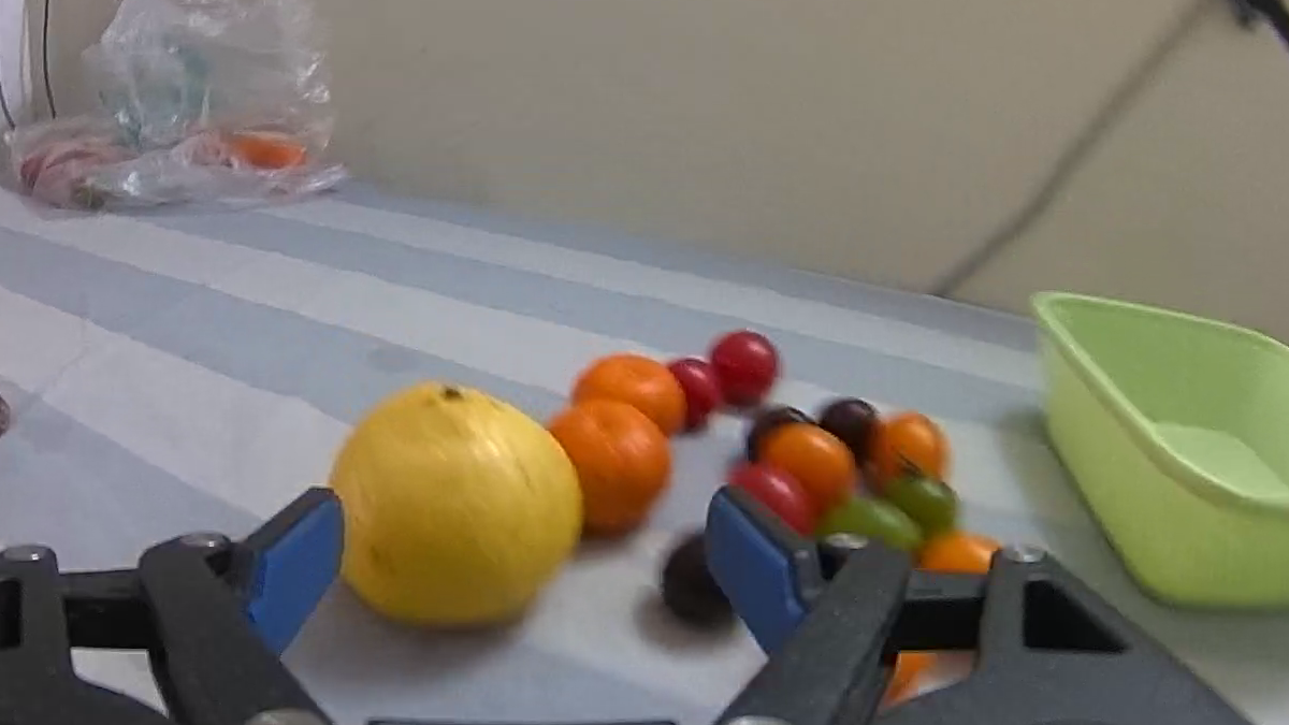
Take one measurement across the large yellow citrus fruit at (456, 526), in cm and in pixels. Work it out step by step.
Physical size ≈ 6.0 cm
Edges: (456, 388), (456, 625)
Apparent size = 625 − 388 = 237 px
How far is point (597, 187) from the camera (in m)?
0.55
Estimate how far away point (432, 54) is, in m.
0.56
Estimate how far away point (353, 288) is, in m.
0.41
